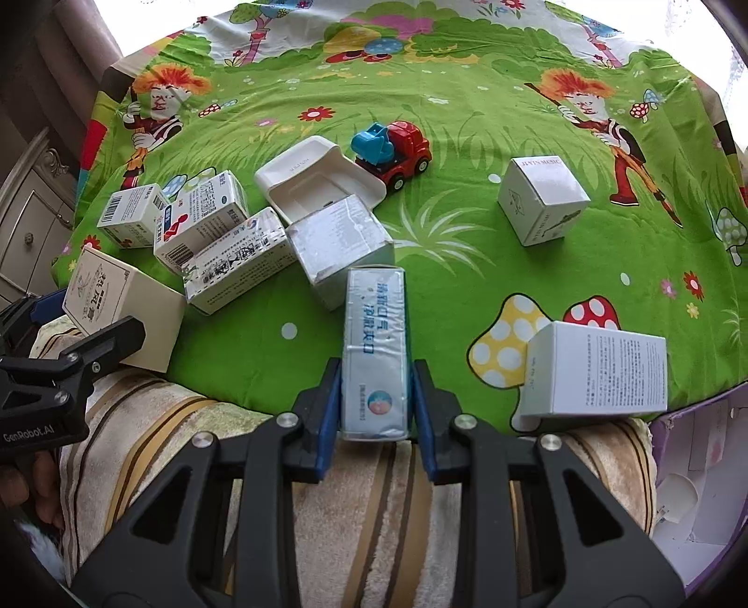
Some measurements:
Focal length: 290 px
(1) Which is further into the scene, the open white tray or the white text-printed box at 596,372? Answer in JSON.
Solution: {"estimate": "open white tray"}
(2) Say the depth of the striped blanket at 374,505. Measure in cm. Answer in JSON.
Solution: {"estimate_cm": 7.9}
(3) what's the real distance the foil-wrapped white box at 339,243 to the green cartoon cloth at 468,126
Measure in cm. Answer in JSON.
Solution: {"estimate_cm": 17.9}
(4) how far between the narrow blue-and-white box at 375,356 and the open white tray at 318,183
Measure in cm. Answer in JSON.
Solution: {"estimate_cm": 14.2}
